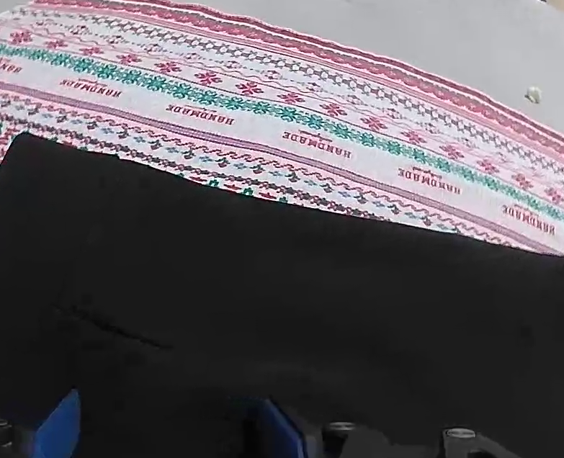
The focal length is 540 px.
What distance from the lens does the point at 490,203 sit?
31.3cm

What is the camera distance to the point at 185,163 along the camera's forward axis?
26.7cm

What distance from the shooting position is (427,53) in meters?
0.502

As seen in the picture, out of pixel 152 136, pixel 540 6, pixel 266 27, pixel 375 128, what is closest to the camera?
pixel 152 136

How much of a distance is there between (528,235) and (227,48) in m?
0.256

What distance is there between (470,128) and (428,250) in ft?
0.656

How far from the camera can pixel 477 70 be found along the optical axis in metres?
0.514

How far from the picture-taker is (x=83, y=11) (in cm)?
40.0

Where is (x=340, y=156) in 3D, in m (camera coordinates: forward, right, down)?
(0.307, 0.035, -0.042)

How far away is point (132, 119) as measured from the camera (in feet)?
0.948

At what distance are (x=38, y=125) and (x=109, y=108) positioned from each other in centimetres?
4.5

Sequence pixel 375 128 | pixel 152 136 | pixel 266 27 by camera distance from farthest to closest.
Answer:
pixel 266 27 > pixel 375 128 > pixel 152 136

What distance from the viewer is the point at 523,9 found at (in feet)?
3.057

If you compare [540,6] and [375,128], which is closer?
[375,128]

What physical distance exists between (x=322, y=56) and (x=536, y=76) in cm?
32.8

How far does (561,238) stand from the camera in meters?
0.309

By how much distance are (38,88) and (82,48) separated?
6.7cm

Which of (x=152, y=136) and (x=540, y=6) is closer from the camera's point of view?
(x=152, y=136)

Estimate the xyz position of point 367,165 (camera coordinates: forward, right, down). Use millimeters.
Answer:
(308, 51, -38)

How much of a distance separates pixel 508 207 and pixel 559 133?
205 mm

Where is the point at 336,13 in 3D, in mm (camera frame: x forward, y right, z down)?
(533, 66, -231)

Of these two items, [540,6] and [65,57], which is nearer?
[65,57]

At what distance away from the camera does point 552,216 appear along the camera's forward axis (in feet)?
1.073
